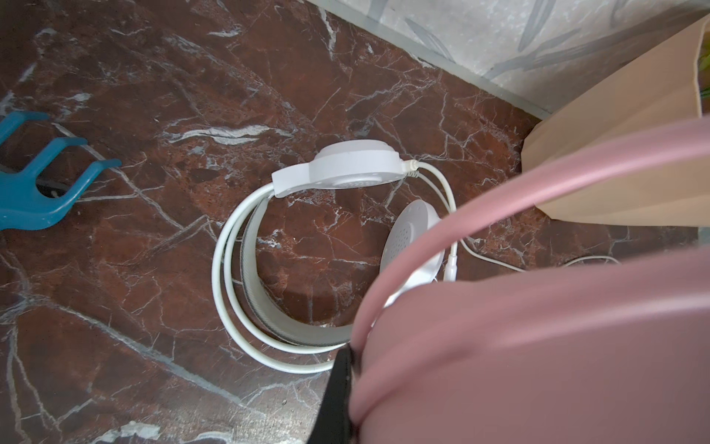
- Taking 60 centimetres as the threshold, is the surface at <417, 42> beyond it from the camera?
- No.
- Tell me the distance from the viewpoint to the surface at <238, 134>. Roughly is fine. Say it as you would aloud.
- Twenty-eight centimetres.
- How far does the camera sit from the surface at <111, 290>? Roughly is fine. Say it as you would aloud.
- Twenty-three centimetres.
- The surface at <379, 24> and the surface at <217, 296>: which of them is farther from the lens?
- The surface at <379, 24>.
